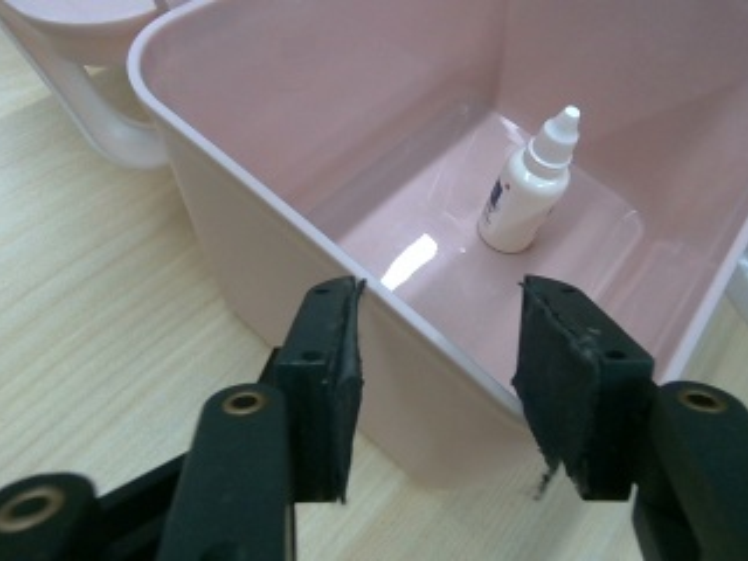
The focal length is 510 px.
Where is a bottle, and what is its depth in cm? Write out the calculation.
Location: (531, 183)
Edge pixels: (507, 160), (560, 195)
Apparent size = sqrt((560 - 507)^2 + (195 - 160)^2) = 64 px
Actual size: about 2.9 cm
Distance from the camera = focal length * actual size / apparent size = 510 * 2.9 / 64 = 23.1 cm
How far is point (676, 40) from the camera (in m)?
0.231
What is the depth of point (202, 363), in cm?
22.0
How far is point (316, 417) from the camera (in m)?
0.070
